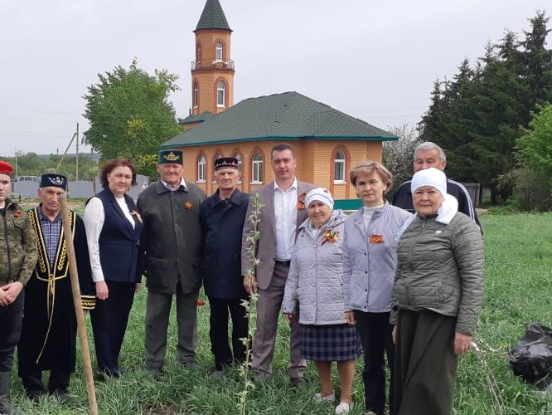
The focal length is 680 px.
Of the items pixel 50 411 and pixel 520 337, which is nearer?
pixel 50 411

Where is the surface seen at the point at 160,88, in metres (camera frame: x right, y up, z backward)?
(-9.65, 9.87, -56.78)

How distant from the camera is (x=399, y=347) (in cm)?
451

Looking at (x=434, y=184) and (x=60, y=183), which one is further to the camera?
(x=60, y=183)

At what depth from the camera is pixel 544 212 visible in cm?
3242

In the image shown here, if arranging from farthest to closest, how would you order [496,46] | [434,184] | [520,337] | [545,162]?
[496,46] → [545,162] → [520,337] → [434,184]

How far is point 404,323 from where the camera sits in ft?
14.7

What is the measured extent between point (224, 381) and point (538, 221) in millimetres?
22110

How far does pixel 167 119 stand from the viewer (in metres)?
56.1

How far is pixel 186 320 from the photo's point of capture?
609 cm

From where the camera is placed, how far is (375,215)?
4.95 metres

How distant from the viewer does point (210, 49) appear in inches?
2162

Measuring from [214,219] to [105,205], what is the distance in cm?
94

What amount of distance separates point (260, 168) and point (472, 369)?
122 ft

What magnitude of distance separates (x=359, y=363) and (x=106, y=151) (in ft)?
170

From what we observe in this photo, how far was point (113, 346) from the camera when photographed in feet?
19.2

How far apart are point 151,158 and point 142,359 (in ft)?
158

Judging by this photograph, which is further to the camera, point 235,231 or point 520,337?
point 520,337

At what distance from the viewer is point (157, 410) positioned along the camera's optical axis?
5.08m

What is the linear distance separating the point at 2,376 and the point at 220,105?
51548 mm

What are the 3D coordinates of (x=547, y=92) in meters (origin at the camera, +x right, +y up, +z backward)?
(14.91, 6.27, -40.47)

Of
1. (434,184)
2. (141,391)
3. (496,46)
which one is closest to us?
(434,184)

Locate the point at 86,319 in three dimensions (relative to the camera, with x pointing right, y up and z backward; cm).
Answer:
(-182, -108, -635)
